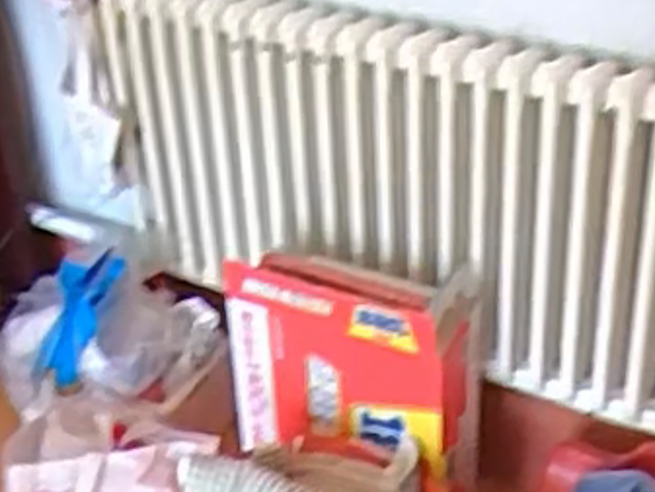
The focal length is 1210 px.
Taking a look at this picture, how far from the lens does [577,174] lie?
1563mm

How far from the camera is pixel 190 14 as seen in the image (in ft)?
5.677

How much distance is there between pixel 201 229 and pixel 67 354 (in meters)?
0.298

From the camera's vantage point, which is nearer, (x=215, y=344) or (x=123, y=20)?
(x=123, y=20)

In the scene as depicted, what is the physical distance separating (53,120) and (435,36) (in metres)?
0.758

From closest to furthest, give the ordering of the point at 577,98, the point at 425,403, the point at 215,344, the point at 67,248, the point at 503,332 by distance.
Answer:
the point at 577,98 < the point at 425,403 < the point at 503,332 < the point at 215,344 < the point at 67,248

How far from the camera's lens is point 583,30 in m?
1.737

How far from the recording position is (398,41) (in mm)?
1548

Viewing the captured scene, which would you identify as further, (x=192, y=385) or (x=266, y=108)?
(x=192, y=385)

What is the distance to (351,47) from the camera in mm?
1616

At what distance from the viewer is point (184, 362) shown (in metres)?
2.018

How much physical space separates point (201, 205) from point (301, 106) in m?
0.283

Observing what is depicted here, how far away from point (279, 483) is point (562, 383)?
455mm

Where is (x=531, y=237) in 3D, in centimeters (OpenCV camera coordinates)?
(28.6, -1.2, 169.2)

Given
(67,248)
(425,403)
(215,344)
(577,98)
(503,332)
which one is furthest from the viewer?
(67,248)

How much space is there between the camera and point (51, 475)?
1.669m

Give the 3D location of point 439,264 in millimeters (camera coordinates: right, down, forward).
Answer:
(171, 28, 1842)

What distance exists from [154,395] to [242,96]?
509mm

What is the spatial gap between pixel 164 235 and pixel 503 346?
0.594m

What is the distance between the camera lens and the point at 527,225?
1683mm

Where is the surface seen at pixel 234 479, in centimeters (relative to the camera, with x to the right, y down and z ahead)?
(-12.0, 30.1, 154.9)

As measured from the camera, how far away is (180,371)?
2.026 meters

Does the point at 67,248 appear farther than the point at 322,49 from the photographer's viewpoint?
Yes
